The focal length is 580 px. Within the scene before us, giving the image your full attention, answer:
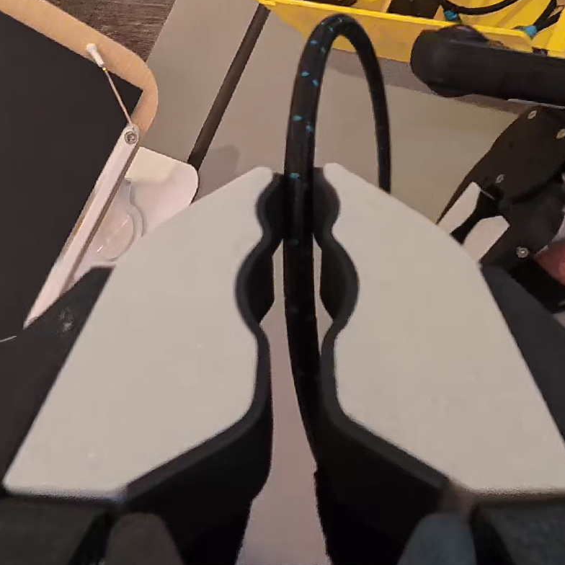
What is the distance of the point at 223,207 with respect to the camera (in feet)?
0.358

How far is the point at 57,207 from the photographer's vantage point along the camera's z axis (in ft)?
1.739

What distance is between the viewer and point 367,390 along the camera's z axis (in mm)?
76

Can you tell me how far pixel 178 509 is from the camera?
71mm

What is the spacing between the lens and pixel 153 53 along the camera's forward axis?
76.4 cm

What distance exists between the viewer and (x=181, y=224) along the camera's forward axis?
0.105 metres
